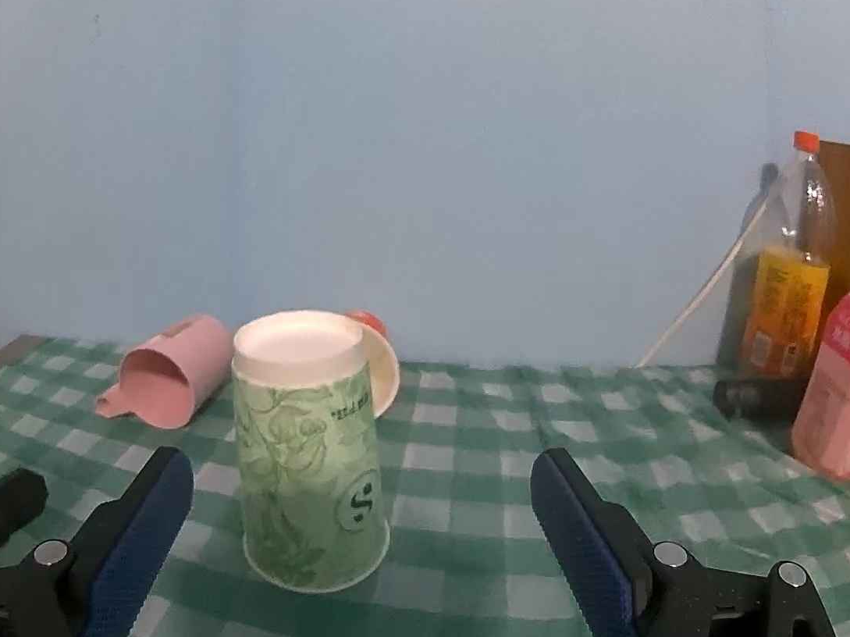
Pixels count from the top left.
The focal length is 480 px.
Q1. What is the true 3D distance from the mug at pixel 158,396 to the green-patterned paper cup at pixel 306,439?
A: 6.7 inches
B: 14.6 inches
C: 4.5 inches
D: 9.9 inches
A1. D

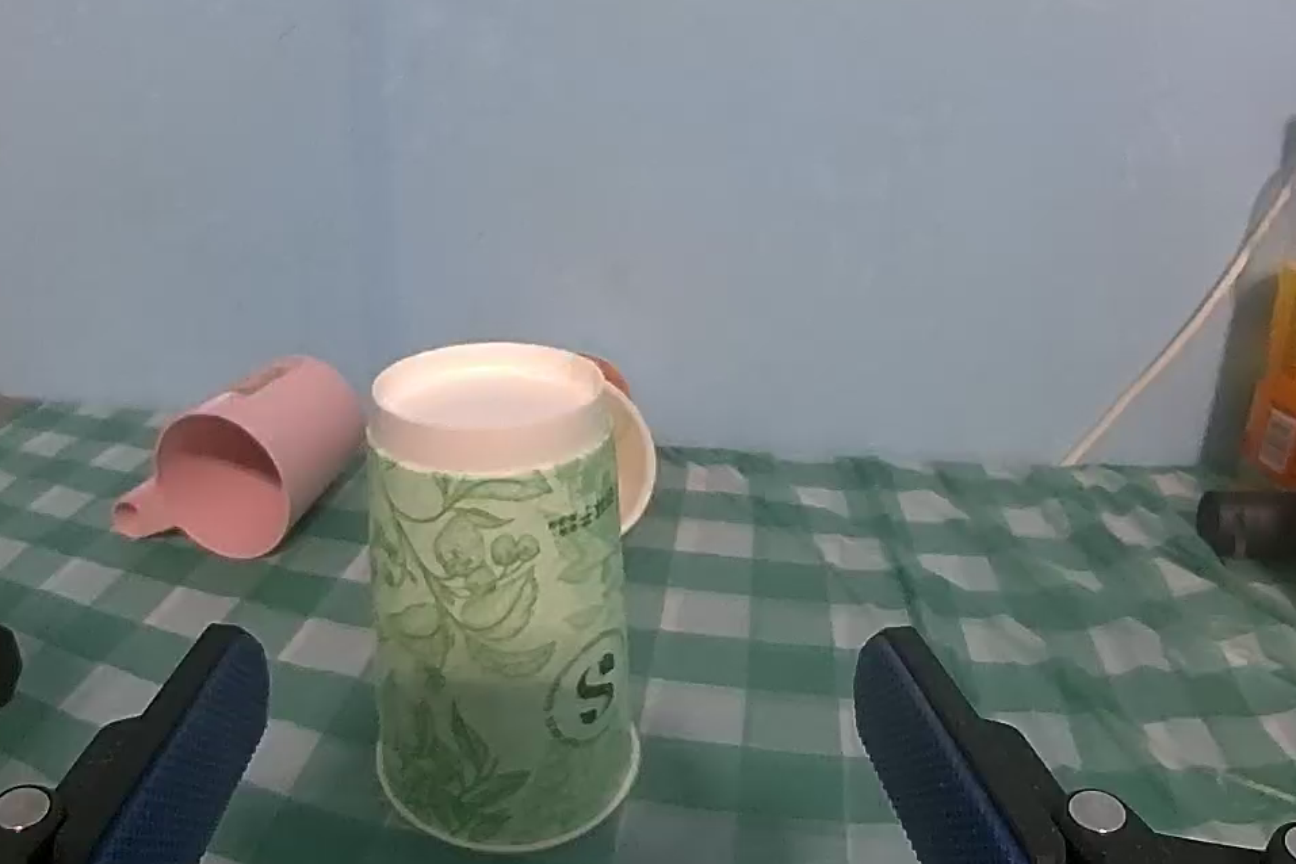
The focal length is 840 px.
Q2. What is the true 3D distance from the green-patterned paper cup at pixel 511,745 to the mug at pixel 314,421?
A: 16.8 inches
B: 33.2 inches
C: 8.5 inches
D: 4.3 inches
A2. C

